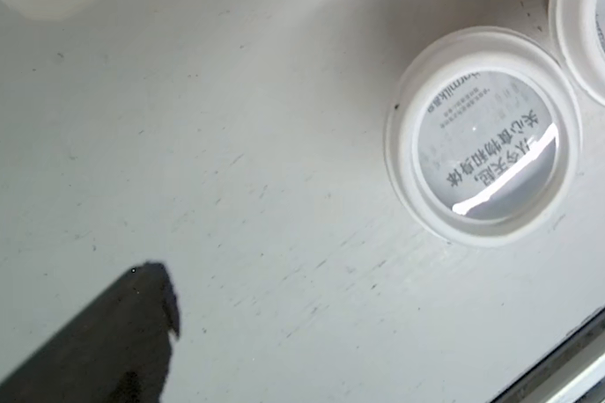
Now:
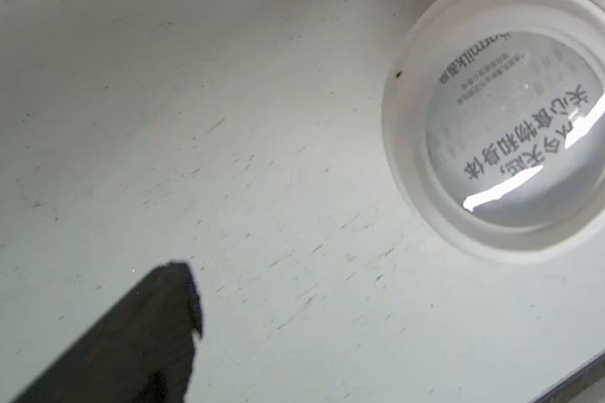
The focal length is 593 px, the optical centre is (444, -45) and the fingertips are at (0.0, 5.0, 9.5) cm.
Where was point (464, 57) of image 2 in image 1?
[445, 92]
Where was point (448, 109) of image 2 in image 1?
[434, 132]
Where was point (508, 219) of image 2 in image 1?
[481, 214]
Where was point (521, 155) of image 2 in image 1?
[489, 166]
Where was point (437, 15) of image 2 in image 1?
[425, 60]
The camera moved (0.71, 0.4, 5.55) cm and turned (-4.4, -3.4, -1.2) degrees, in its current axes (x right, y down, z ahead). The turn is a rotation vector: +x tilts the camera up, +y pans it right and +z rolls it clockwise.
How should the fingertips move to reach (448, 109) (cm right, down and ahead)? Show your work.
Match in image 1: (434, 132)
Lens distortion: small, but non-square pixels can throw off triangulation
Depth by eye ≈ 15.6 cm
Right of the camera ≈ 0.1 cm
Down from the camera ≈ 3.8 cm
From the fingertips = (right, down, depth) − fingertips = (0.1, 3.8, 15.6) − (0.0, 5.0, 9.5) = (0.1, -1.2, 6.1) cm
Between the fingers? no
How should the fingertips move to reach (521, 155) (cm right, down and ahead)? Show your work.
Match in image 1: (489, 166)
Lens distortion: small, but non-square pixels can throw off triangulation
Depth by eye ≈ 16.2 cm
Right of the camera ≈ 2.1 cm
Down from the camera ≈ 5.1 cm
From the fingertips = (right, down, depth) − fingertips = (2.1, 5.1, 16.2) − (0.0, 5.0, 9.5) = (2.1, 0.1, 6.7) cm
Between the fingers? no
